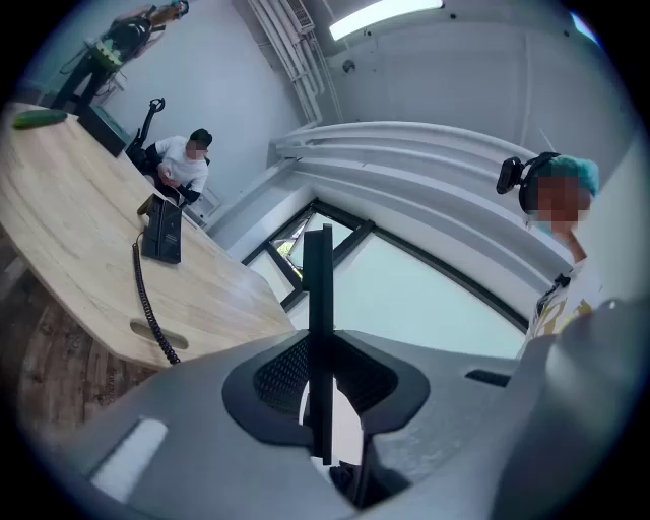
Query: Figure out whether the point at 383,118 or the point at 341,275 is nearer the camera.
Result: point at 341,275
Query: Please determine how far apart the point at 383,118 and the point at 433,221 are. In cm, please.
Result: 192
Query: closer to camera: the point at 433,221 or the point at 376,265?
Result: point at 433,221
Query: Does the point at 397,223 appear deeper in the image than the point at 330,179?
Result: no
